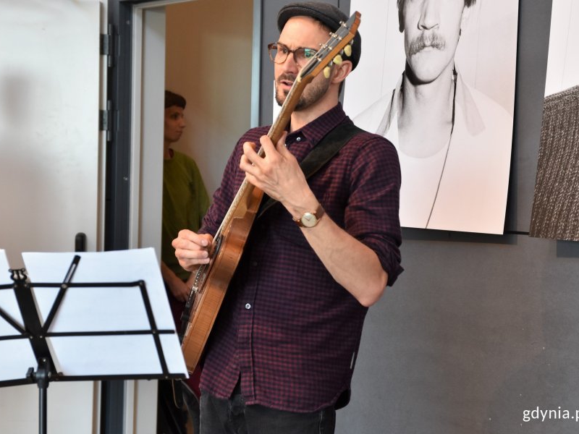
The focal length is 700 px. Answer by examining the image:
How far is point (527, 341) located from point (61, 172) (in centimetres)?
208

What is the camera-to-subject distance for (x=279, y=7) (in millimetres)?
2676

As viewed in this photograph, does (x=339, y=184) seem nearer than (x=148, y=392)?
Yes

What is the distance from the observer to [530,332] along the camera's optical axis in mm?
2134

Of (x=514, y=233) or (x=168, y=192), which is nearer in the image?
(x=514, y=233)

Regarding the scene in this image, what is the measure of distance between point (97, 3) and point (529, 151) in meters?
2.00

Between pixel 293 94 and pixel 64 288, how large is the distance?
2.24 feet

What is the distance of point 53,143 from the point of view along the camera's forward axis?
312 centimetres

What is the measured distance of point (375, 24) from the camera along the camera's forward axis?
2457 mm

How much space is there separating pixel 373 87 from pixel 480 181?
537 mm

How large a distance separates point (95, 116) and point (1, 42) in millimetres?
519

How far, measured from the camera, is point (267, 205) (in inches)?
61.4

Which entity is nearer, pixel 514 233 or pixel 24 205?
pixel 514 233

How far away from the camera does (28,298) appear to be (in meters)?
1.64

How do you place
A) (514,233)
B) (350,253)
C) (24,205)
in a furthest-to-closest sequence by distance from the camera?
1. (24,205)
2. (514,233)
3. (350,253)

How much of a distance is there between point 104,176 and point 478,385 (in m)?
1.86

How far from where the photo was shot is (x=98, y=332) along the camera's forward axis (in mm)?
1654

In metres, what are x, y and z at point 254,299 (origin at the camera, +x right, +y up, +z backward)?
(-0.08, -0.18, -1.57)

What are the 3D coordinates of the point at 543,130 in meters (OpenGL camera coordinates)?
(0.74, 0.25, -2.06)

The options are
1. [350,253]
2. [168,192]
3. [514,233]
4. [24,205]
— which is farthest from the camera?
[168,192]

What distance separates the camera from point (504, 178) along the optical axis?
7.05ft

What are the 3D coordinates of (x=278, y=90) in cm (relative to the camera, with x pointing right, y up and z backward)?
(-3, 29, -159)

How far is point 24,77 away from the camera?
3.09 meters
